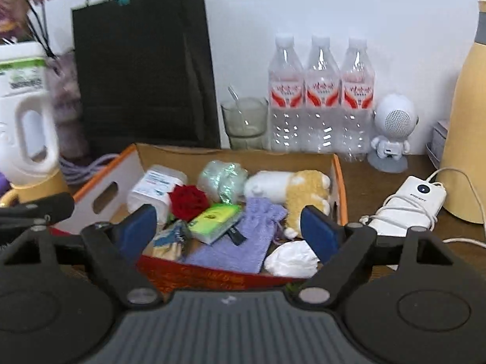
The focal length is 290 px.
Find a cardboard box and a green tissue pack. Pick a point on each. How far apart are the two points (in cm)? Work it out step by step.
Cardboard box: at (341, 191), depth ≈ 31.9 cm
Green tissue pack: at (215, 221), depth ≈ 35.0 cm
Offset in the image plane ≈ 15.2 cm
Depth offset = 35.0 - 31.9 = 3.1 cm
Straight-line distance = sqrt(offset in the image plane^2 + depth offset^2) = sqrt(15.2^2 + 3.1^2) = 15.5 cm
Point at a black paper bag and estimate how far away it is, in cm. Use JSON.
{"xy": [146, 69], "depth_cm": 46.8}
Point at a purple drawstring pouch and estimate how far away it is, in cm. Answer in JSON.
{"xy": [256, 237], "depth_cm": 33.0}
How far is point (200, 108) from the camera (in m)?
0.501
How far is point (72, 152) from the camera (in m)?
0.603
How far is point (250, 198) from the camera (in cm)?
37.6
